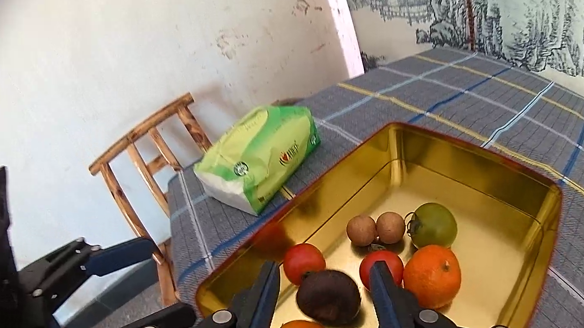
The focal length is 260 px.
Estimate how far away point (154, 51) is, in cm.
60.4
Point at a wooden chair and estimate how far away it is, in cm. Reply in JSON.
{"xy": [141, 165], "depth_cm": 63.6}
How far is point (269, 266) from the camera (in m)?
0.11
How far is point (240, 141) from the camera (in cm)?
26.0
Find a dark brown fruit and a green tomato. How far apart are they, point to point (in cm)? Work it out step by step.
Dark brown fruit: at (329, 296), depth ≈ 15.6 cm
Green tomato: at (435, 225), depth ≈ 16.9 cm
Difference in the image plane ≈ 8.7 cm
Depth difference = 16.9 − 15.6 = 1.3 cm
Straight-line distance = √(difference in the image plane² + depth difference²) = √(8.7² + 1.3²) = 8.8 cm
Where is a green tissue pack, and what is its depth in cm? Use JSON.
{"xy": [263, 160], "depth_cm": 25.6}
